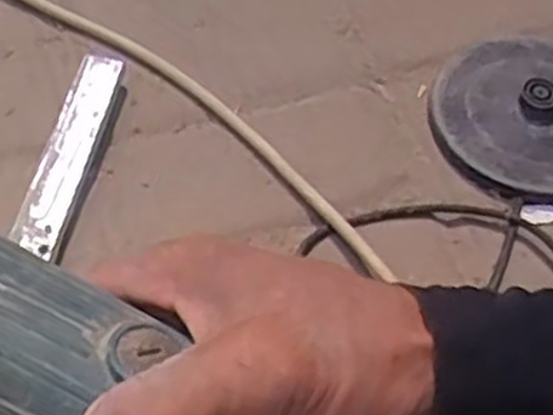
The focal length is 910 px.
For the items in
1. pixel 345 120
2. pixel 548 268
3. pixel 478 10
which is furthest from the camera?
pixel 478 10

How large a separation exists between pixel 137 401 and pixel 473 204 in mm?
429

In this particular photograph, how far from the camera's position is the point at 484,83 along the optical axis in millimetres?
668

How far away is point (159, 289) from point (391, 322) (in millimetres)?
74

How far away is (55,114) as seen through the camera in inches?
25.97

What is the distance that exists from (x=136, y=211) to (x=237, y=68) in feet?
0.451

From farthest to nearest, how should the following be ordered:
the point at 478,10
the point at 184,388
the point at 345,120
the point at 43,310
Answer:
the point at 478,10 > the point at 345,120 > the point at 43,310 > the point at 184,388

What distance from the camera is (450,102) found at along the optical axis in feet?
2.163

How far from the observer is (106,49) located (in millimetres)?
696

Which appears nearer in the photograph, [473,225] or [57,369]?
[57,369]

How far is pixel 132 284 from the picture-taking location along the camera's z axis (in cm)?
28.9

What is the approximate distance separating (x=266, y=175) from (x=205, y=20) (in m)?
0.156

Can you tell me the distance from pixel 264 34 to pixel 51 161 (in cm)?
19.3

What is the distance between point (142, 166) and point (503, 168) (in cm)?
25.1

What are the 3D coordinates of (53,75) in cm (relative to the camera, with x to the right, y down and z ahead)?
(-16.5, -9.8, 68.0)

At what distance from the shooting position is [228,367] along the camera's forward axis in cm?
23.2

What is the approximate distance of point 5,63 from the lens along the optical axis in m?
0.692

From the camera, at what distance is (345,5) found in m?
0.733

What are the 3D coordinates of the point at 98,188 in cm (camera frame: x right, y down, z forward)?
(-12.1, -1.3, 62.6)

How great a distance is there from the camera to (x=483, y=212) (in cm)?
61.8

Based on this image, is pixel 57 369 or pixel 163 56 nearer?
pixel 57 369

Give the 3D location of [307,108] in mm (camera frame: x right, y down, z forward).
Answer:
(23, -73, 667)
